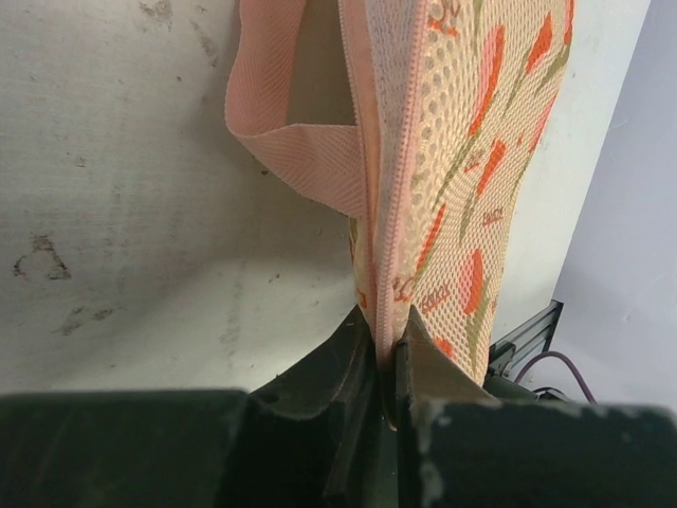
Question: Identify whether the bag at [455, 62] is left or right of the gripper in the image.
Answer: Measured against the claw, the bag at [455, 62] lies right.

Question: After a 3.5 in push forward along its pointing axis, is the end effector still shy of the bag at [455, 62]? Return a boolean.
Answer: False

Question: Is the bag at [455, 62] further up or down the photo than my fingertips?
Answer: The bag at [455, 62] is further up in the photo.

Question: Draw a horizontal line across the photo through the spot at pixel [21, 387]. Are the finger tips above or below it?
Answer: In the photo, the finger tips are above the spot at pixel [21, 387].

